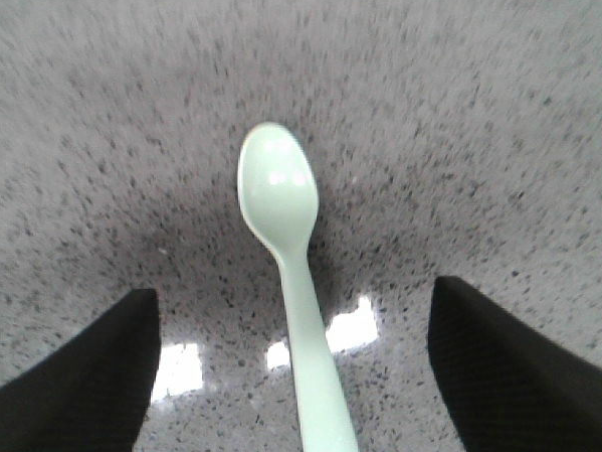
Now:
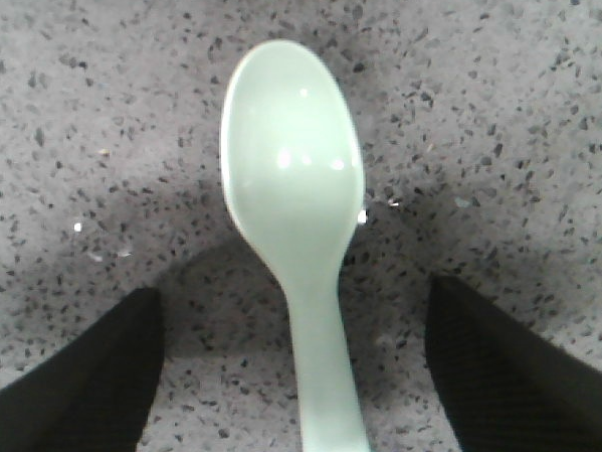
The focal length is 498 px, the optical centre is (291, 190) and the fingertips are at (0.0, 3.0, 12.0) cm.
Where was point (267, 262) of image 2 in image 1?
[264, 241]
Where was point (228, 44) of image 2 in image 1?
[238, 127]
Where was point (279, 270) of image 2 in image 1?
[272, 245]
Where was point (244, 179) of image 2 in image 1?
[251, 192]
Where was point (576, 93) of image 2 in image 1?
[428, 148]
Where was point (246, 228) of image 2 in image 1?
[252, 221]
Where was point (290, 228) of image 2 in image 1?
[278, 220]
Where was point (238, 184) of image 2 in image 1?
[247, 195]
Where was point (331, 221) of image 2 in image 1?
[301, 214]
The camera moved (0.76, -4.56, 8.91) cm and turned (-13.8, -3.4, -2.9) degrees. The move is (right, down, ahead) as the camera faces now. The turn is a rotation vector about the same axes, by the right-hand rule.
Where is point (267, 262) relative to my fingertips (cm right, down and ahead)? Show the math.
Same point in image 1: (264, 241)
Lens distortion: small
With the camera's turn undone = (264, 241) rotated by (13.8, 3.4, 2.9) degrees = (294, 120)
Parallax in y = 120 - 262 = -142 px
Pixels from centre = 120 - 190 = -70 px
Depth = (focal length * move down - pixels from centre * move ahead) / parallax = (498 * (-4.56) - (-70) * 8.91) / (-142) = (-2270.88 - (-623.7)) / (-142) = -1647.18 / (-142) = 11.6 cm
Right of the camera = (x - centre x) * depth / focal length = (267 - 291) * 11.6 / 498 = -0.6 cm
Down from the camera = (y - centre y) * depth / focal length = (262 - 190) * 11.6 / 498 = 1.7 cm
From the fingertips = (right, down, depth) - fingertips = (-0.6, 1.7, 11.6) - (0.0, 3.0, 12.0) = (-0.6, -1.3, -0.4) cm
Between the fingers? maybe
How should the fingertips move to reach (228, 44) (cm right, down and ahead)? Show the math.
Same point in image 1: (238, 127)
Lens distortion: small
With the camera's turn undone = (238, 127) rotated by (13.8, 3.4, 2.9) degrees = (272, -3)
Parallax in y = -3 - 44 = -47 px
Pixels from centre = -3 - 190 = -193 px
Depth = (focal length * move down - pixels from centre * move ahead) / parallax = (498 * (-4.56) - (-193) * 8.91) / (-47) = (-2270.88 - (-1719.63)) / (-47) = -551.25 / (-47) = 11.7 cm
Right of the camera = (x - centre x) * depth / focal length = (228 - 291) * 11.7 / 498 = -1.5 cm
Down from the camera = (y - centre y) * depth / focal length = (44 - 190) * 11.7 / 498 = -3.4 cm
From the fingertips = (right, down, depth) - fingertips = (-1.5, -3.4, 11.7) - (0.0, 3.0, 12.0) = (-1.5, -6.4, -0.3) cm
Between the fingers? no
